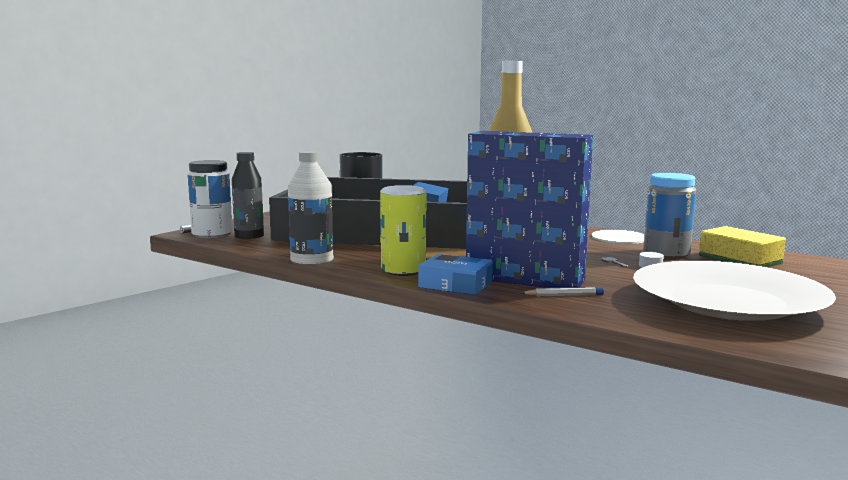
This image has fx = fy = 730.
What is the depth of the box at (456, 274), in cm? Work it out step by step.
Actual size ≈ 10.0 cm
Endpoints: (418, 270), (491, 278)
Size in the image = √((491 − 418)² + (278 − 270)²) = 73 px
Depth = focal length × actual size ÷ size in the image = 730 × 10.0 ÷ 73 = 100.0 cm
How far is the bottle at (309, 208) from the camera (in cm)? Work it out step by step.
Actual size ≈ 16.9 cm
Endpoints: (308, 151), (311, 263)
Size in the image = √((311 − 308)² + (263 − 151)²) = 112 px
Depth = focal length × actual size ÷ size in the image = 730 × 16.9 ÷ 112 = 110.2 cm
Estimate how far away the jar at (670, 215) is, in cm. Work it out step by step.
Actual size ≈ 7.0 cm
Endpoints: (646, 214), (693, 217)
Size in the image = √((693 − 646)² + (217 − 214)²) = 47 px
Depth = focal length × actual size ÷ size in the image = 730 × 7.0 ÷ 47 = 108.7 cm
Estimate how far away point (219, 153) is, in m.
3.893
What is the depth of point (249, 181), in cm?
125.4
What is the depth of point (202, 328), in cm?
319.6
